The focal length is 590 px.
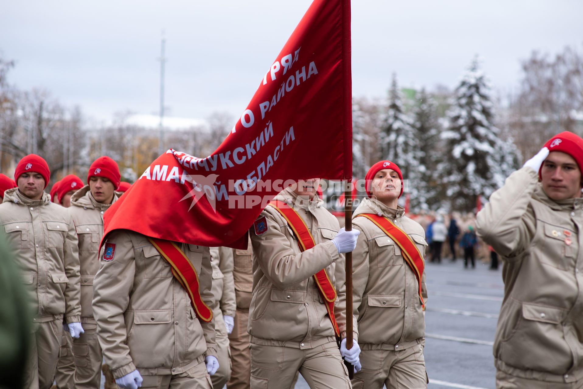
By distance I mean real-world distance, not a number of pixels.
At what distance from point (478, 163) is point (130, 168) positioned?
29605mm

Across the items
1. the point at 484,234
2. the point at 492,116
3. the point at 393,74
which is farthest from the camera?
the point at 393,74

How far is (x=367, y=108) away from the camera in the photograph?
244ft

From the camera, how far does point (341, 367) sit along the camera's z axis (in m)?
4.49

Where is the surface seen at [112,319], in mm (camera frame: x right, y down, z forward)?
(-1204, 843, 3939)

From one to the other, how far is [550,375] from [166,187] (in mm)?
2785

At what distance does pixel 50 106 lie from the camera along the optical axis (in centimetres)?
4750

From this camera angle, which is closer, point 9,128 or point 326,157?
point 326,157

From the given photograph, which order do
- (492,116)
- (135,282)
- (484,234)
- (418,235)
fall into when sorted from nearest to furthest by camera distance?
(484,234) → (135,282) → (418,235) → (492,116)

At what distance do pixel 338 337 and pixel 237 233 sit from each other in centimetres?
126

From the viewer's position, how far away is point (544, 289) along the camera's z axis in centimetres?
353

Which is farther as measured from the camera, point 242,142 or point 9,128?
point 9,128

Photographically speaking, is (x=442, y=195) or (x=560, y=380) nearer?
(x=560, y=380)

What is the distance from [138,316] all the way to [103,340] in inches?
10.7

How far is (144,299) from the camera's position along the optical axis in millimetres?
4059

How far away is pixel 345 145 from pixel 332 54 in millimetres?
677

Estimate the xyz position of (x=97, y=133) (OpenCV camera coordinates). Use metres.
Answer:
(-22.84, -7.21, 69.00)

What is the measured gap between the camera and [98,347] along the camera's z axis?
6.43 meters

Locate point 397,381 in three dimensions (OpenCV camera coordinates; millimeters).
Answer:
(892, 1571, 4910)

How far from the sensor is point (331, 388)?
14.2 ft

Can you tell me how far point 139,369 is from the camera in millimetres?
4004

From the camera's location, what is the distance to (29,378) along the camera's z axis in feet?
17.7

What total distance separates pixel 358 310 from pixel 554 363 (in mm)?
1875
